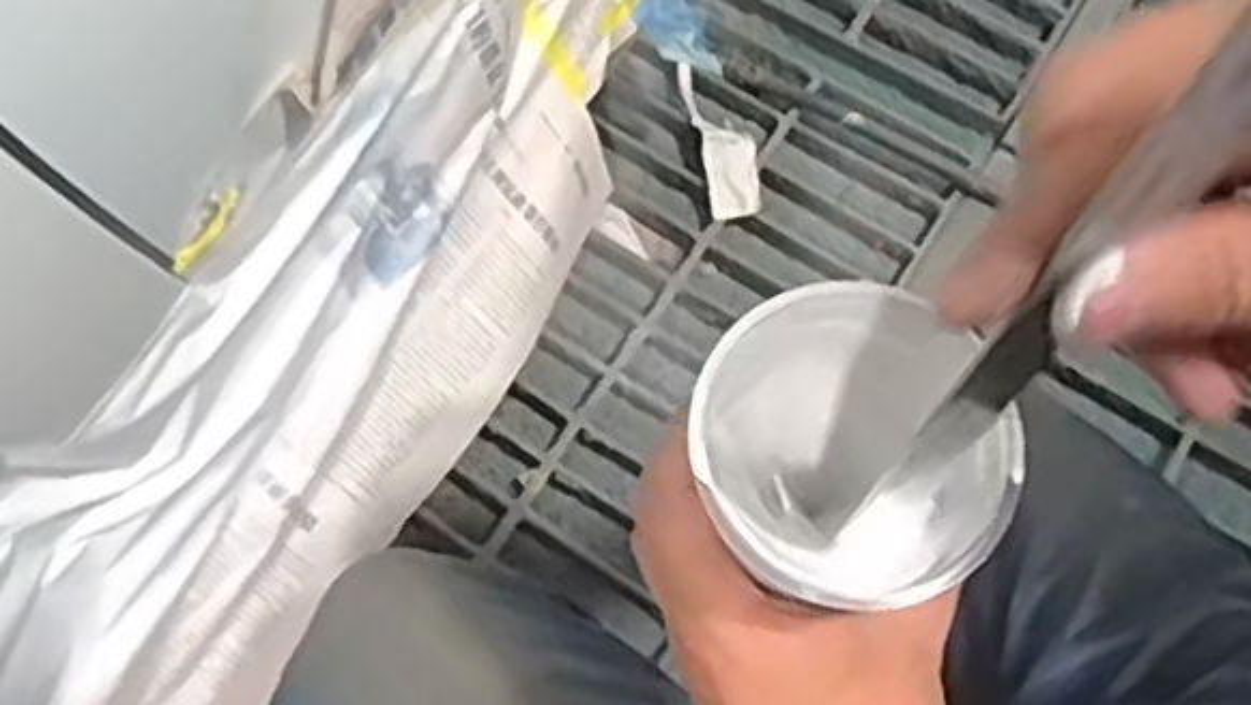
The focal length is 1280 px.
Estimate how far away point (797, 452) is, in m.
0.333
